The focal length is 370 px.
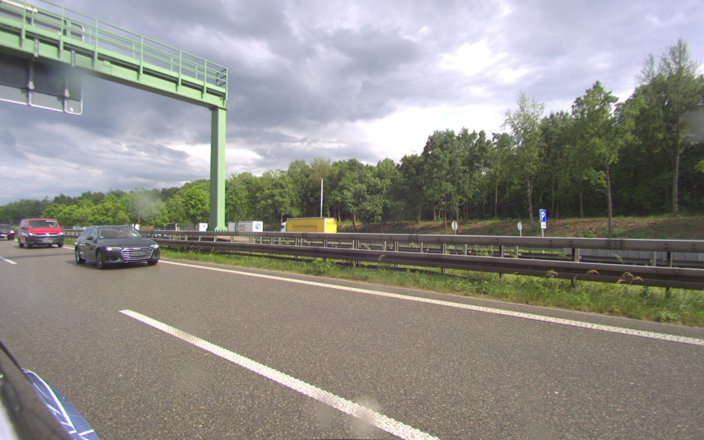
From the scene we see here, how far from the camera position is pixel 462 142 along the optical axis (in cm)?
5745

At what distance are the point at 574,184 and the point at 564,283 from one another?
47.1 meters

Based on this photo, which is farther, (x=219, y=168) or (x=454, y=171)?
(x=454, y=171)

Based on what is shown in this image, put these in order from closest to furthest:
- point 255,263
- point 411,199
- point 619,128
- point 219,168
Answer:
point 255,263 < point 219,168 < point 619,128 < point 411,199

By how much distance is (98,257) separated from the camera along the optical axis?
12417 millimetres

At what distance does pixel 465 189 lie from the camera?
57.1 meters

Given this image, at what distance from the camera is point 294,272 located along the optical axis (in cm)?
1066

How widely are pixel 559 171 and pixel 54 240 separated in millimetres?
54435

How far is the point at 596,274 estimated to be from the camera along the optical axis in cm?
626

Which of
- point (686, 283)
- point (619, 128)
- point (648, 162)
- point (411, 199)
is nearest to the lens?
point (686, 283)

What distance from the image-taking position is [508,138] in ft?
144

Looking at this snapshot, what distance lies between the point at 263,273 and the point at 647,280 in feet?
30.2

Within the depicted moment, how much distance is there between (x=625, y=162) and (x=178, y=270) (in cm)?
5713

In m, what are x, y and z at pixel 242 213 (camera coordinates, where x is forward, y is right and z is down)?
(62.82, -17.94, -0.89)

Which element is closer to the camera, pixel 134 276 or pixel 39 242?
pixel 134 276

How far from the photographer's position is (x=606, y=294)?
632 centimetres

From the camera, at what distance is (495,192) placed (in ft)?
228

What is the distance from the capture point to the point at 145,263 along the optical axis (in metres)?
13.5

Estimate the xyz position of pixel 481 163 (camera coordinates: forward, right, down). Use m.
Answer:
(60.44, 22.24, -8.83)

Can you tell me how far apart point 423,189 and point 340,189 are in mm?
17637

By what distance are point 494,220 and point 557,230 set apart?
2219 centimetres

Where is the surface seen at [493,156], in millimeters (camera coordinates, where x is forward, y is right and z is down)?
(57785, 23205, -9503)

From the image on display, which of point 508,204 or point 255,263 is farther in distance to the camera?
point 508,204
